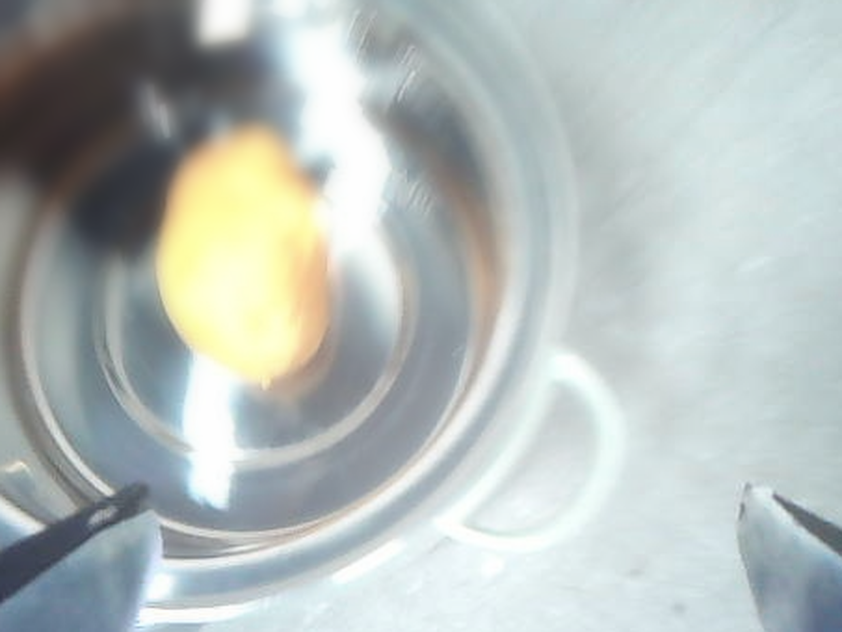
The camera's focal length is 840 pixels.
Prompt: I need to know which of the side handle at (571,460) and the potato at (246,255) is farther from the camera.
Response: The side handle

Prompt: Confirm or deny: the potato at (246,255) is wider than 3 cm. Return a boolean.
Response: True

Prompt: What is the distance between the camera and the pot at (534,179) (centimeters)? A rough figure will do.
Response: 28 cm

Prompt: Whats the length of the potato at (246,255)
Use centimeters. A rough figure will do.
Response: 10 cm

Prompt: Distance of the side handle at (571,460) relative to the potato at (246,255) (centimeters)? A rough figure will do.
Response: 18 cm

